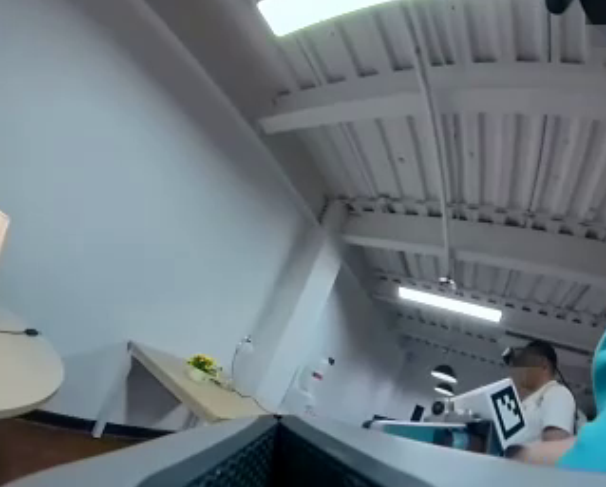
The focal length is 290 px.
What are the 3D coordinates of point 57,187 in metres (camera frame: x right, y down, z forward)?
(-1.475, -0.392, 1.396)

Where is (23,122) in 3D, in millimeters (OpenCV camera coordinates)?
(-1610, -786, 1207)

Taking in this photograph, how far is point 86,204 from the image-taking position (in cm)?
153.7

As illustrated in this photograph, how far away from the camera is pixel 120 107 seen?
1689 mm

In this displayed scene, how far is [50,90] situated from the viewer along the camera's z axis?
4.304 feet

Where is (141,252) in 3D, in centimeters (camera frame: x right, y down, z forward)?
(-112.9, 3.9, 182.8)

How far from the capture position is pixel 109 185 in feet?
5.421

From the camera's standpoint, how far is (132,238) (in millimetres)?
1777

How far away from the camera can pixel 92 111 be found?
60.56 inches

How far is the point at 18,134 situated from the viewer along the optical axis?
1.188 metres

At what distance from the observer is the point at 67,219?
1.441 m

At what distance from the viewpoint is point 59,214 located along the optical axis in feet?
4.607
